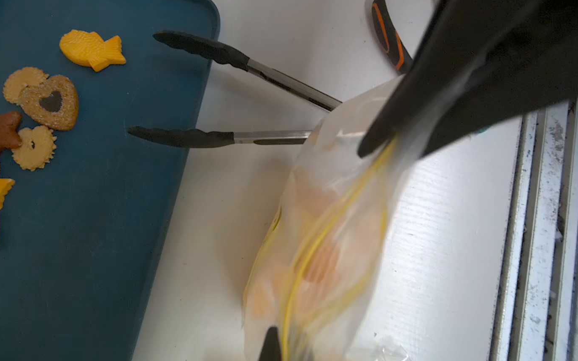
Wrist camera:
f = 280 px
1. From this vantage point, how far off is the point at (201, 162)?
approximately 27.7 centimeters
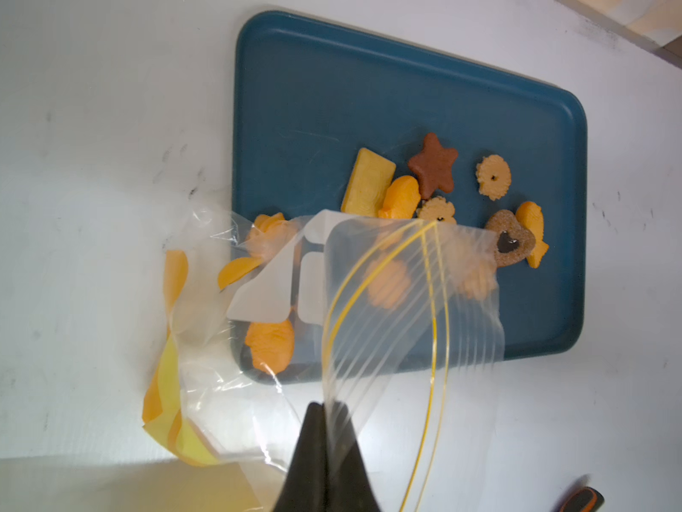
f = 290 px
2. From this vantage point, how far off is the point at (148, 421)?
approximately 18.6 centimeters
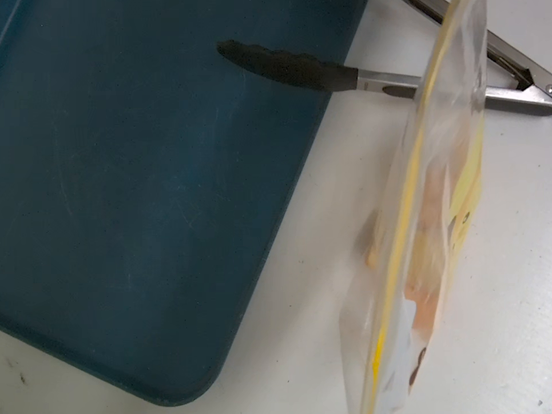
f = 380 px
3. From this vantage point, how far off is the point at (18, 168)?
approximately 34.0 centimeters
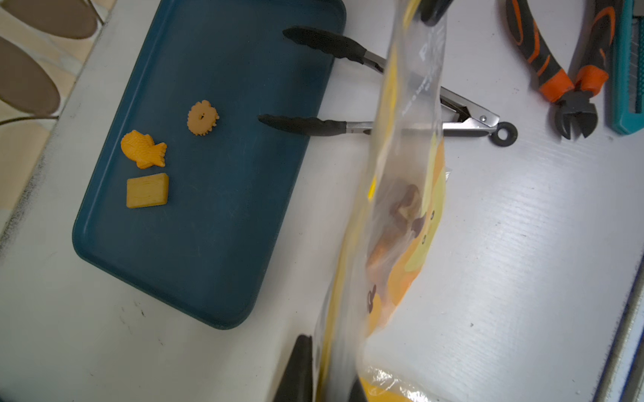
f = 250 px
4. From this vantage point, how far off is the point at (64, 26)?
approximately 37.8 centimeters
